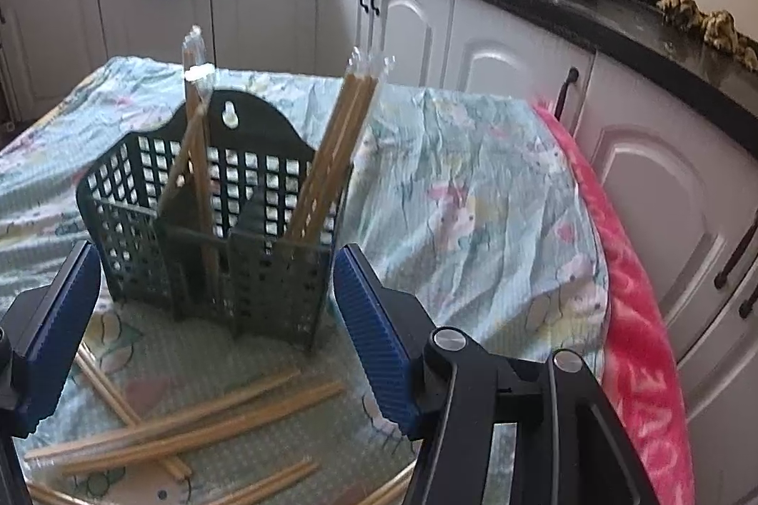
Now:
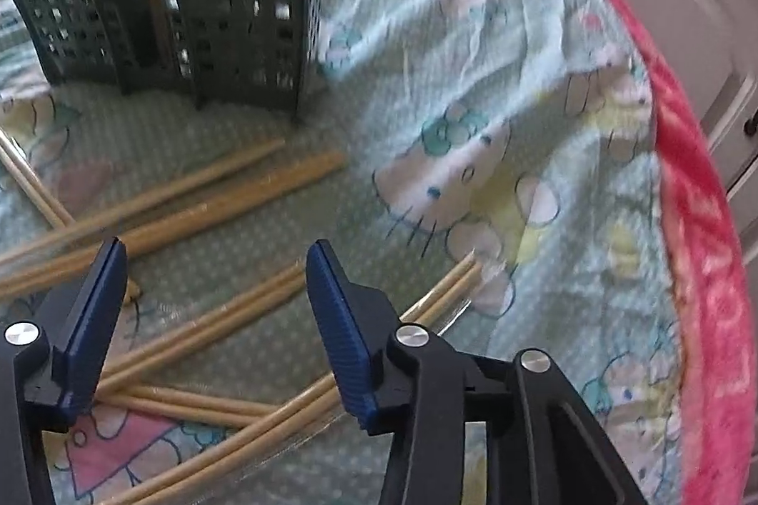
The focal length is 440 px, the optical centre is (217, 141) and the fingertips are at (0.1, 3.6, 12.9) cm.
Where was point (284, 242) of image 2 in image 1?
[295, 444]
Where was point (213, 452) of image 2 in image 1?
out of view
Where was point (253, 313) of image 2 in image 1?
[272, 491]
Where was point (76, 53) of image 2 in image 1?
[139, 282]
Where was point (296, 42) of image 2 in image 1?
[317, 295]
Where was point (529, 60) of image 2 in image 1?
[501, 286]
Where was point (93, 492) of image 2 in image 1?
out of view
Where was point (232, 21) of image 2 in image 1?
[269, 276]
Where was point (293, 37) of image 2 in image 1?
[315, 290]
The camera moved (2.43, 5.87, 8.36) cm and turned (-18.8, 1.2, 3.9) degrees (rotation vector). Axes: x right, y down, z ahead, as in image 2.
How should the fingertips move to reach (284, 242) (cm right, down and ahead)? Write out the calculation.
Match in image 1: (295, 444)
Lens distortion: too large to triangulate
Depth ≈ 18.9 cm
Right of the camera = (x − centre x) × depth ÷ focal length = (284 − 217) × 18.9 ÷ 440 = 2.9 cm
Down from the camera = (y − centre y) × depth ÷ focal length = (242 − 141) × 18.9 ÷ 440 = 4.3 cm
From the fingertips = (right, down, depth) − fingertips = (2.9, 4.3, 18.9) − (0.1, 3.6, 12.9) = (2.8, 0.7, 6.0) cm
Between the fingers? no
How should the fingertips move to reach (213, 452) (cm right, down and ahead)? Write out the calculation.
Match in image 1: out of view, so can't triangulate
Depth ≈ 12.9 cm
Right of the camera ≈ -0.1 cm
Down from the camera ≈ 11.2 cm
From the fingertips = (right, down, depth) − fingertips = (-0.1, 11.2, 12.9) − (0.1, 3.6, 12.9) = (-0.2, 7.6, 0.0) cm
Between the fingers? no
